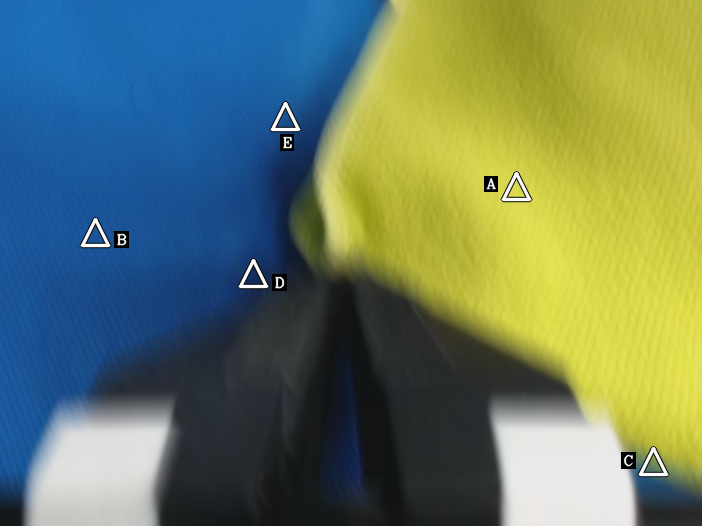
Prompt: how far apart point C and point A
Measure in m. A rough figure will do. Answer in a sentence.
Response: It comes to 0.06 m.

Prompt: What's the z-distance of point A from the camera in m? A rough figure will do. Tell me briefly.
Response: 0.14 m, roughly.

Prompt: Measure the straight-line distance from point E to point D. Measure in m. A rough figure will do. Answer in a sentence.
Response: I get 0.04 m.

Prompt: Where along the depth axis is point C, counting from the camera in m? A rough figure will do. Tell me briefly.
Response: 0.12 m.

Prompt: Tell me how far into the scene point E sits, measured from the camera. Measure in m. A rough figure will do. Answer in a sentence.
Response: Its depth is about 0.15 m.

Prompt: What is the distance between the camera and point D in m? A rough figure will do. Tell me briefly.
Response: Maybe 0.14 m.

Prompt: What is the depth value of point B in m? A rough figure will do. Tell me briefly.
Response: Depth: 0.14 m.

